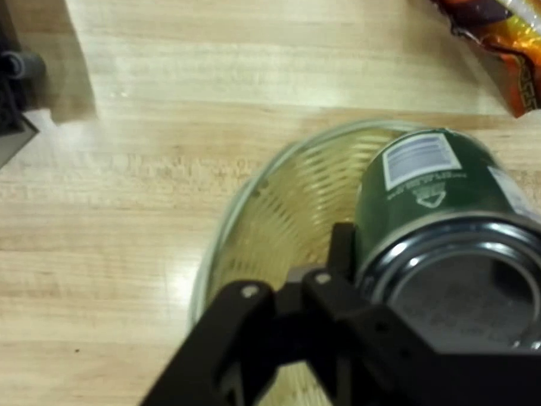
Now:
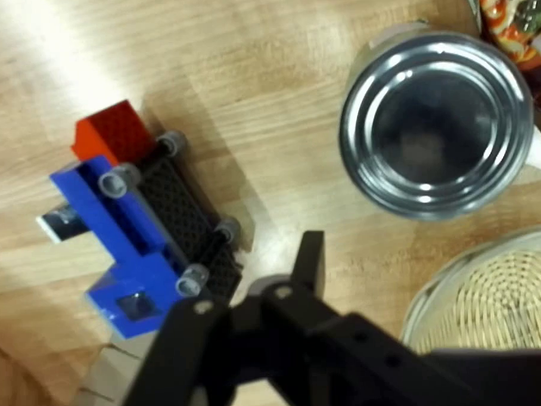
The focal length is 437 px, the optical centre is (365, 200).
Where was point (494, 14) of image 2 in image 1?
out of view
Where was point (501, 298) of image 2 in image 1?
hidden
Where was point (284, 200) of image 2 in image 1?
[109, 50]
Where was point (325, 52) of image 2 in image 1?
out of view
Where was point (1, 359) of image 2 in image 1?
out of view
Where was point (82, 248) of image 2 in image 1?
out of view
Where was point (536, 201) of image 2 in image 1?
hidden
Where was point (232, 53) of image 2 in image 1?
out of view
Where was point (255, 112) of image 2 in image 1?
out of view
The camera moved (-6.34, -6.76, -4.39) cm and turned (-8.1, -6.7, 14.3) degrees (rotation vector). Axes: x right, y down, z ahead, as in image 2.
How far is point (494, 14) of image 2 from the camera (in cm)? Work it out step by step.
In image 1: out of view, so can't triangulate
Depth by eye ~ 16.7 cm
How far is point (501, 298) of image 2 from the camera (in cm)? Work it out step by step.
In image 1: hidden, so can't triangulate
Depth by eye ~ 27.5 cm
